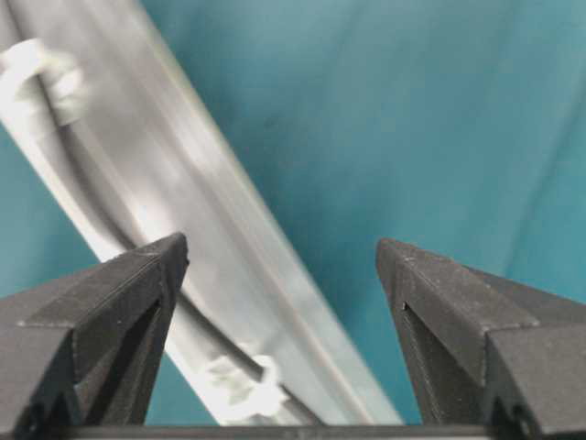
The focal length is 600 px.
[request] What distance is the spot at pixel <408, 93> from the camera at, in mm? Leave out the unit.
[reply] 280
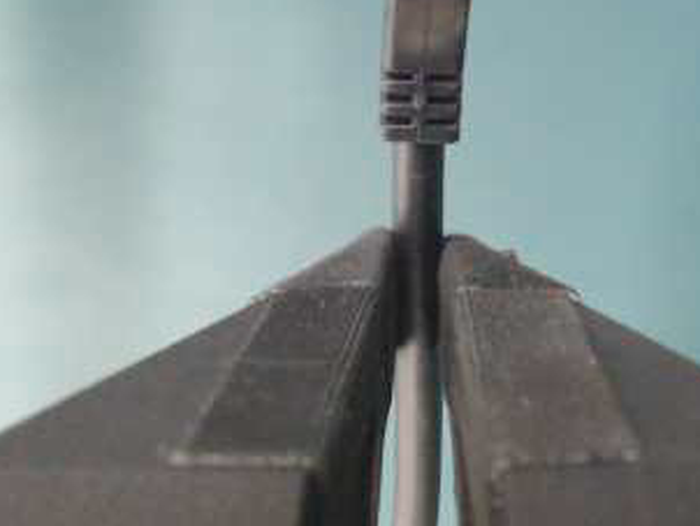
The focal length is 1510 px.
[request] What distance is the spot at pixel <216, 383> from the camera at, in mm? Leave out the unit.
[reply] 111
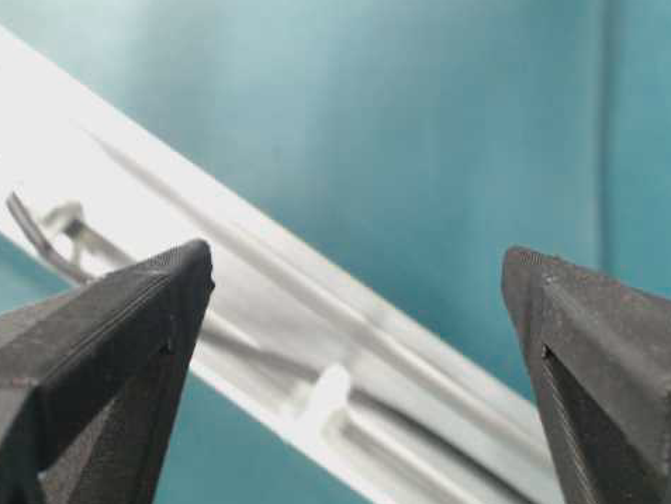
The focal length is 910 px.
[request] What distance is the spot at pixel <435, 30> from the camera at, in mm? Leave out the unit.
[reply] 391
